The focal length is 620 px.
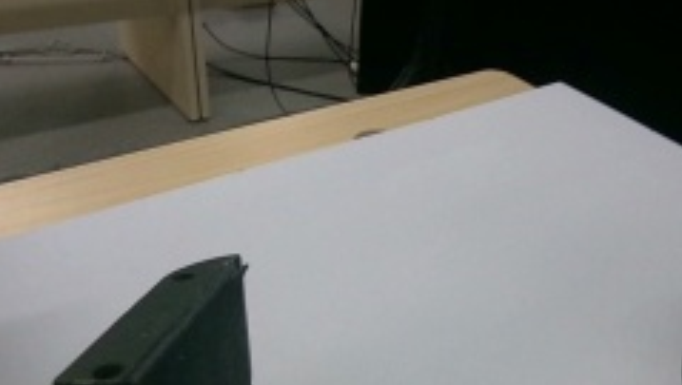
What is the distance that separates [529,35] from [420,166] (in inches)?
32.31

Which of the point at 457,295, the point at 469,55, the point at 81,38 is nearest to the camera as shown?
the point at 457,295

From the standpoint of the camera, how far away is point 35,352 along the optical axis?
13.67 inches

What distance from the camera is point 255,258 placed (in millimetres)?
421

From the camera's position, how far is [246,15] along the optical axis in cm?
254.4

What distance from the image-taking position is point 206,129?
1.81m

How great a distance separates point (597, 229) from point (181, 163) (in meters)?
0.35

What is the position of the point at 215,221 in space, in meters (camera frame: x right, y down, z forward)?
(-0.087, 0.021, 0.452)

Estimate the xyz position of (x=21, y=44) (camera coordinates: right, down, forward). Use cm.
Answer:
(-106.7, -49.4, 227.5)

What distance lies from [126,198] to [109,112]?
149.8 centimetres

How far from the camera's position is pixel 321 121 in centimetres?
63.4

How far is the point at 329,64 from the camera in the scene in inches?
86.85

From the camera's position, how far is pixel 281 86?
6.677ft

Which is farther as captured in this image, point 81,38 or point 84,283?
point 81,38

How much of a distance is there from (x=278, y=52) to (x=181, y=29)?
554 millimetres

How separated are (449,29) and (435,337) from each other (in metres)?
1.16

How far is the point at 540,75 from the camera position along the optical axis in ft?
4.02

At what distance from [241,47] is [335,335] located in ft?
6.63

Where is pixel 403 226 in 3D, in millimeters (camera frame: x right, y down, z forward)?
(48, 26, 461)

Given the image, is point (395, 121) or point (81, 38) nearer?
point (395, 121)

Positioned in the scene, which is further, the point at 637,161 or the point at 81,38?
the point at 81,38

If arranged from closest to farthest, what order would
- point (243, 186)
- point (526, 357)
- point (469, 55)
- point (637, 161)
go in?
point (526, 357) → point (243, 186) → point (637, 161) → point (469, 55)

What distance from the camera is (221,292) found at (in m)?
0.09
